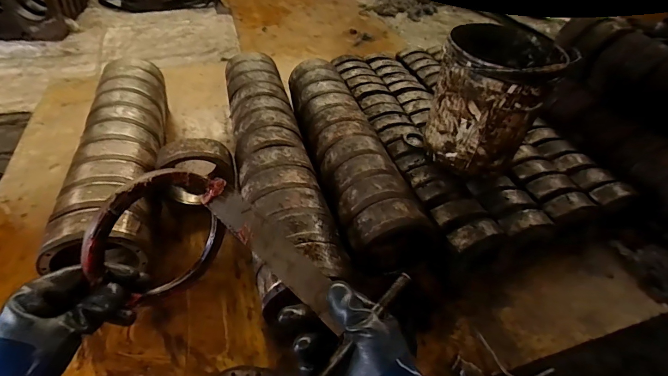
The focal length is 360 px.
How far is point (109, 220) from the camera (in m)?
0.385
